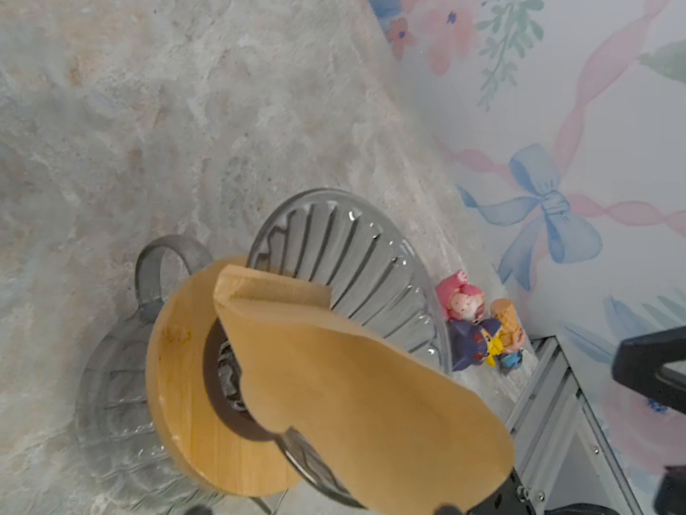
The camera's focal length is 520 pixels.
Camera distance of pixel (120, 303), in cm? I'd say 31.2cm.
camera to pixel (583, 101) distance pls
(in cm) Estimated at 56.5cm.
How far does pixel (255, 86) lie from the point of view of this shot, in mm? The depth is 438mm.
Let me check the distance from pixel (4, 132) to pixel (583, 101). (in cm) Estimated: 54.1cm.
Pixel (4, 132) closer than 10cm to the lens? No.
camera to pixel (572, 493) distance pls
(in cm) I'd say 59.9cm.
